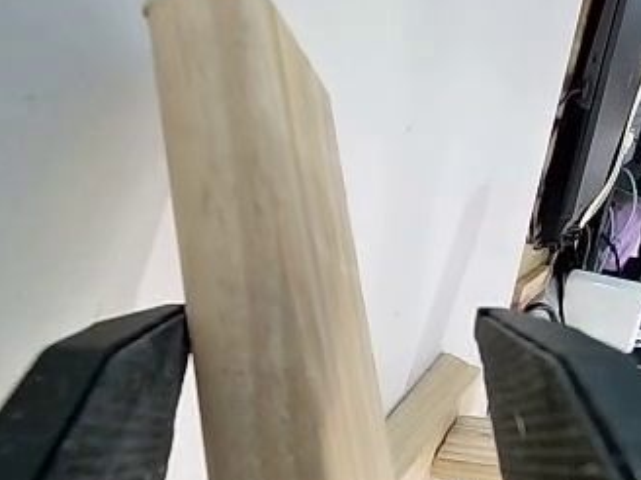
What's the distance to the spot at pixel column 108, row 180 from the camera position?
around 123 mm
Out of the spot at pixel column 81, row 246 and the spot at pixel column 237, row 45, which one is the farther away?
the spot at pixel column 81, row 246
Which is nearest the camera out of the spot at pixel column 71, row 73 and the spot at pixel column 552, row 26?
the spot at pixel column 71, row 73
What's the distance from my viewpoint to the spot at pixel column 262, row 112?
around 94 mm
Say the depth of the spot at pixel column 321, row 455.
around 85 mm
